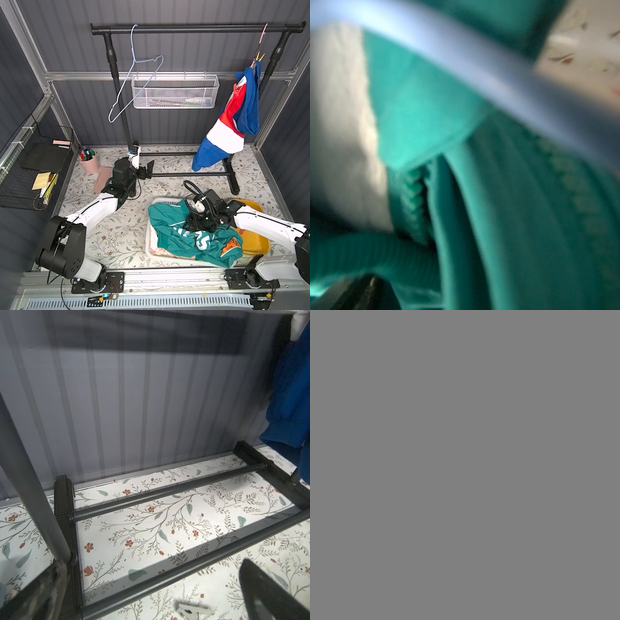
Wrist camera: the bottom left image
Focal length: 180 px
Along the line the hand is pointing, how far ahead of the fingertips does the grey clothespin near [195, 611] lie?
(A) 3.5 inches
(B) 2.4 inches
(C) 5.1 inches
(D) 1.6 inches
(A)
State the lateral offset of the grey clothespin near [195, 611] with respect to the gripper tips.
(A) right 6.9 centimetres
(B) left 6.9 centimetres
(A)
